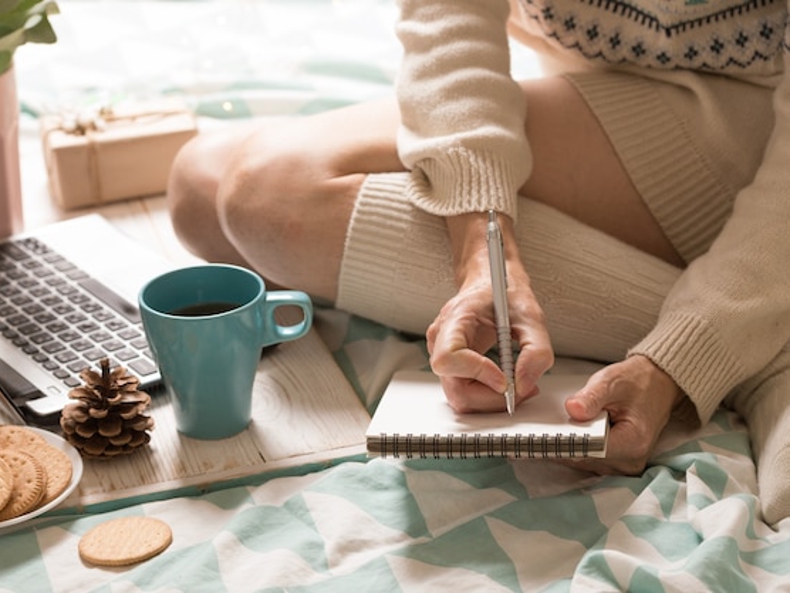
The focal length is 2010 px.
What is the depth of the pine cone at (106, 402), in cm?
140.0
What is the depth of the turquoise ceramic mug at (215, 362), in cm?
140.4
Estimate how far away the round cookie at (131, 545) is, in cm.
131.4
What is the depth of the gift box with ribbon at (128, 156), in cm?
184.0
